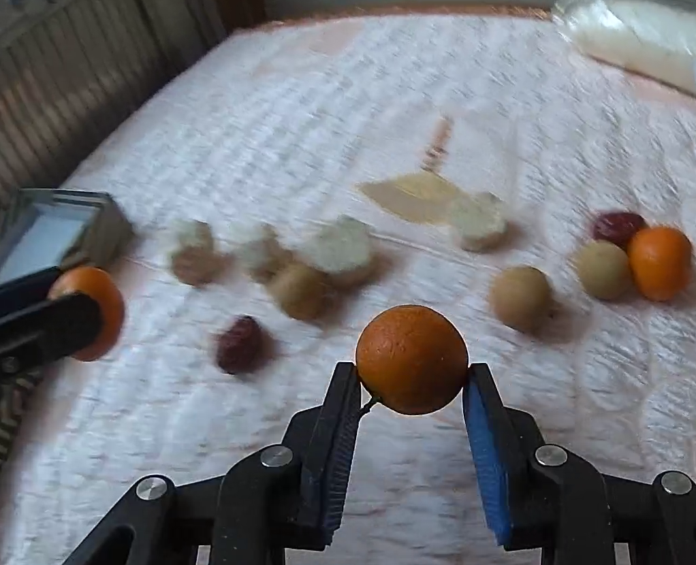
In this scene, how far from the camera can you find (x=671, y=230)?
0.136 m

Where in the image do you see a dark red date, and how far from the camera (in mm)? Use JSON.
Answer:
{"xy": [240, 344], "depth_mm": 182}

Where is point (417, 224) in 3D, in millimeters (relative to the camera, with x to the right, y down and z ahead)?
(36, -30, 214)

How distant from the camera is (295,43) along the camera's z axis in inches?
17.82

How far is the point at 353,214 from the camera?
0.761 feet

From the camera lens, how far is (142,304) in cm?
23.4

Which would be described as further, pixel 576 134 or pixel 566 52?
pixel 566 52

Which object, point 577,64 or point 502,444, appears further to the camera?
point 577,64

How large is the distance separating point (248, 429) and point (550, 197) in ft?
0.618

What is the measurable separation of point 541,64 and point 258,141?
0.246 m

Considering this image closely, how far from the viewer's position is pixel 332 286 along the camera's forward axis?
0.641ft

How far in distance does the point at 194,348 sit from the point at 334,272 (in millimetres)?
83

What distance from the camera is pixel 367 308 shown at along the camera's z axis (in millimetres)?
191

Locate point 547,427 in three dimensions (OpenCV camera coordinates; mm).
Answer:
(72, 54, 134)

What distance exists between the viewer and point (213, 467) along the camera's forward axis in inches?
6.34

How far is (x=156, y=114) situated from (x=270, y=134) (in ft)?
0.732

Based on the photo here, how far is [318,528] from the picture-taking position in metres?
0.067

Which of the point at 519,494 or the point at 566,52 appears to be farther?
the point at 566,52
